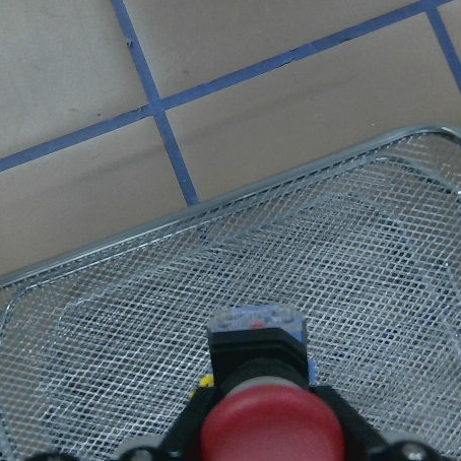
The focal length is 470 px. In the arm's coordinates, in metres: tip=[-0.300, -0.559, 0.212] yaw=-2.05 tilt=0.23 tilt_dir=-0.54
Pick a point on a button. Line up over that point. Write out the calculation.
Button: pixel (271, 431)
Going straight down, the gripper lands at: (263, 410)
Gap right in the picture ≈ -0.001 m
Gap up in the picture ≈ 0.005 m (measured parallel to the ground, though from here the point appears below the landing spot)
Picture right, in the arm's axes = (cos(yaw), sin(yaw)) = (cos(-2.05), sin(-2.05)) = (-0.461, -0.887)
Picture up, in the arm's axes = (-sin(yaw), cos(yaw)) = (0.887, -0.461)
Move = gap right × picture right + gap up × picture up = -0.001 × (-0.461, -0.887) + 0.005 × (0.887, -0.461) = (0.005, -0.001) m
Goal = tip + move = (-0.300, -0.559) + (0.005, -0.001) = (-0.295, -0.560) m
Distance to move = √(0.005² + (-0.001)²) = 0.005 m
Lined up already (within 0.02 m)? 0.005 < 0.02, so yes
